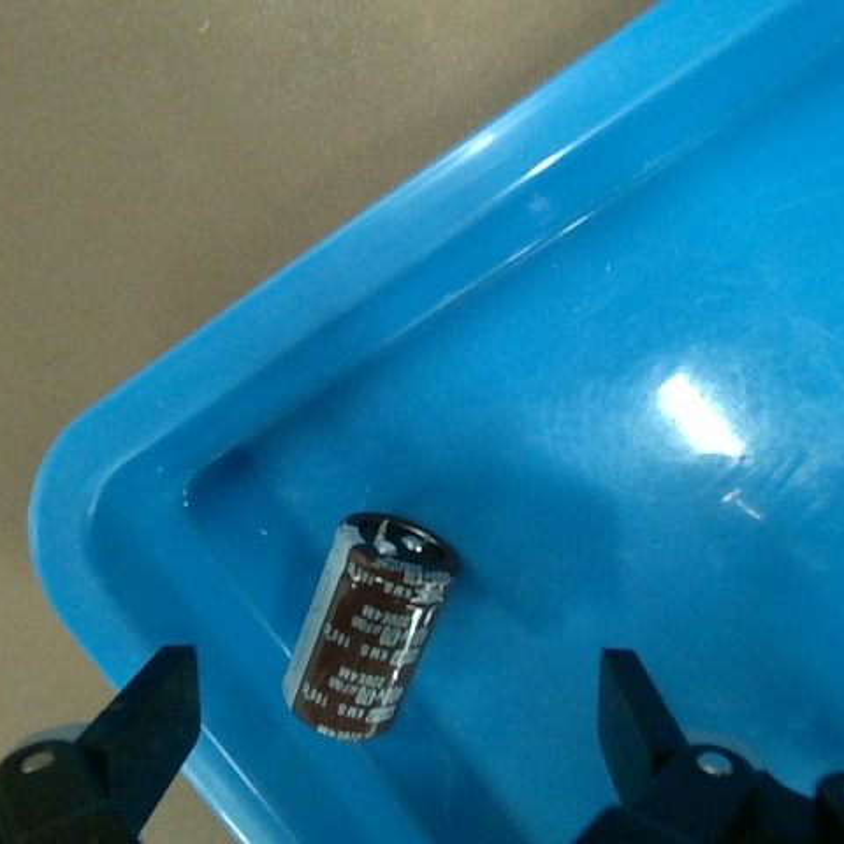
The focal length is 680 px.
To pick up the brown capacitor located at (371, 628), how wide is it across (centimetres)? My estimate is 2.8 cm.
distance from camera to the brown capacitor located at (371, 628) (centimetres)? I'd say 14.9 cm.
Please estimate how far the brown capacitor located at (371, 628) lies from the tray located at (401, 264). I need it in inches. The distance is about 3.1 in.
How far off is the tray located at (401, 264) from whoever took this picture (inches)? 5.2 in.
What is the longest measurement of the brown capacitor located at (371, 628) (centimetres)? Approximately 5.3 cm.
